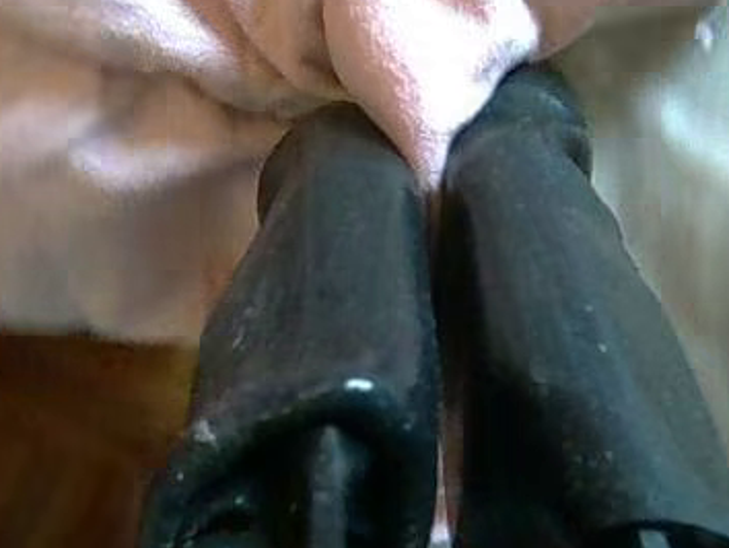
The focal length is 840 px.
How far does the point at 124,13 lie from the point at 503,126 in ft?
0.147

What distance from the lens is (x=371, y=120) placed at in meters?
0.074

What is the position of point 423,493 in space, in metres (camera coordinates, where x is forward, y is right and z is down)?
(0.067, 0.005, 0.018)

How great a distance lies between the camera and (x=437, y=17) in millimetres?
72

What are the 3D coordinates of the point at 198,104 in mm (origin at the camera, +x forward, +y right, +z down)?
(91, -19, -19)

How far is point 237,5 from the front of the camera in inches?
3.27

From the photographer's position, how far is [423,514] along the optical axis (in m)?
0.068

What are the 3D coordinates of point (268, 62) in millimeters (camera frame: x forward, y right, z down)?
(82, -10, -21)

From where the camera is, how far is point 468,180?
0.067 meters

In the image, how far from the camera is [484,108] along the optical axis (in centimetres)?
7.3

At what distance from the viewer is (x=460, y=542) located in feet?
0.241

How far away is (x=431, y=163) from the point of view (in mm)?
69

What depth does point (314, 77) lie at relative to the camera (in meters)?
0.079
